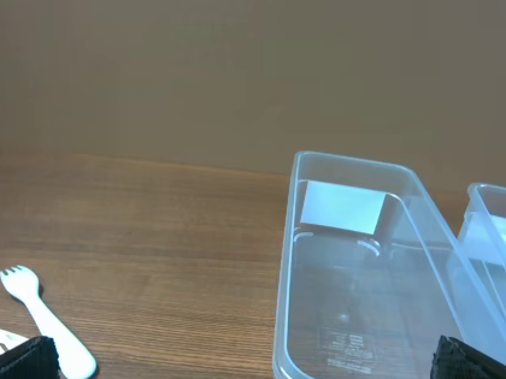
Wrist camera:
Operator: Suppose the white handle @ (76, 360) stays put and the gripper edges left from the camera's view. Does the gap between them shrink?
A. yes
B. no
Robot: A.
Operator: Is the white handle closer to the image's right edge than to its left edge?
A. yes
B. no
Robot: B.
